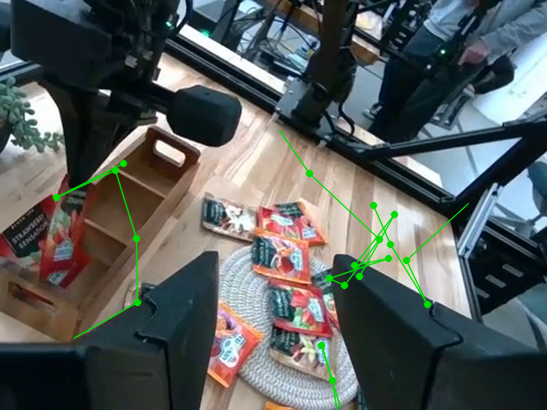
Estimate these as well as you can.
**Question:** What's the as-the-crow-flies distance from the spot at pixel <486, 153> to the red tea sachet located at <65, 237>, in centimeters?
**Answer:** Best guess: 401.6 cm.

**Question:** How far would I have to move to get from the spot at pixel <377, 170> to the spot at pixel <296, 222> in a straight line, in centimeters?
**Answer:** About 30.5 cm.

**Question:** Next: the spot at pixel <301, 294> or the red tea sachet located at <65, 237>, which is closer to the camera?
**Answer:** Closer: the red tea sachet located at <65, 237>

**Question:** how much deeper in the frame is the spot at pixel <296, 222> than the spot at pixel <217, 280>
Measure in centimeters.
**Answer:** I'd say 43.0 cm.

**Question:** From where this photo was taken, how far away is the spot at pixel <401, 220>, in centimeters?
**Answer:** I'd say 68.4 cm.

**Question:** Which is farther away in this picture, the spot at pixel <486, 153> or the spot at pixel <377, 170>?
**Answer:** The spot at pixel <486, 153> is more distant.

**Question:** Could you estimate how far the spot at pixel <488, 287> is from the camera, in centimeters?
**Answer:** It's roughly 83.0 cm from the lens.

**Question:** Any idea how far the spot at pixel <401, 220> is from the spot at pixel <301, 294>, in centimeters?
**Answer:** It comes to 33.5 cm.

